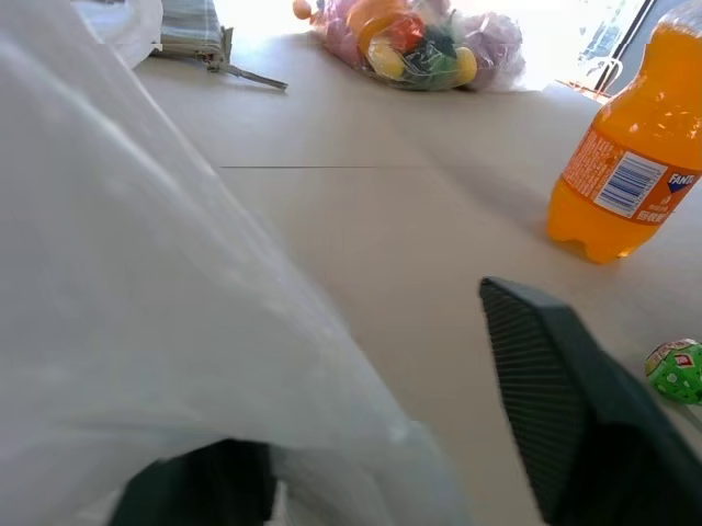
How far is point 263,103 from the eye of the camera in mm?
326

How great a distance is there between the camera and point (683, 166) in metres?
0.217

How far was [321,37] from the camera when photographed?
0.481m

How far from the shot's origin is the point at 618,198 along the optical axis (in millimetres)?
234

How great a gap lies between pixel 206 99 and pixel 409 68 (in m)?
0.210

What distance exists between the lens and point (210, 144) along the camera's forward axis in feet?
0.838

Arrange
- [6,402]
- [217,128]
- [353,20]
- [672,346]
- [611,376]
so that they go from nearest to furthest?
1. [611,376]
2. [6,402]
3. [672,346]
4. [217,128]
5. [353,20]

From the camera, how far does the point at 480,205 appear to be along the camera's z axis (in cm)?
27.9

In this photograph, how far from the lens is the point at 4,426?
12.2cm

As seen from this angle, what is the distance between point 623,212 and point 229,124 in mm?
244

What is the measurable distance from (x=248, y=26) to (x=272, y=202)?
37.0 centimetres

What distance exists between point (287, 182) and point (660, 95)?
19.5 centimetres

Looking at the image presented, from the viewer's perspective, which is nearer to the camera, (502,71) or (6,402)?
(6,402)

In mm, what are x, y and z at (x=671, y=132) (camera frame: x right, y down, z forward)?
(161, -67, 215)

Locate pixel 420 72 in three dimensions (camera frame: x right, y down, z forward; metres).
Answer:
(0.068, -0.190, 0.426)

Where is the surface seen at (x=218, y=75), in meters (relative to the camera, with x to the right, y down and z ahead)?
(-0.108, -0.155, 0.349)

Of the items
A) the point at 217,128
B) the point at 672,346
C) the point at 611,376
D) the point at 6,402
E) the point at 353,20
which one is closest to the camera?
the point at 611,376

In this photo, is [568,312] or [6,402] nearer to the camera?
[568,312]

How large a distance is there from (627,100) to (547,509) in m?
0.226

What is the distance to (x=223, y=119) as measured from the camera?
0.940ft

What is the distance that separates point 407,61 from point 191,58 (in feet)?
0.651

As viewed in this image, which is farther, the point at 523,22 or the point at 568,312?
the point at 523,22

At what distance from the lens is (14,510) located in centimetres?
10.7
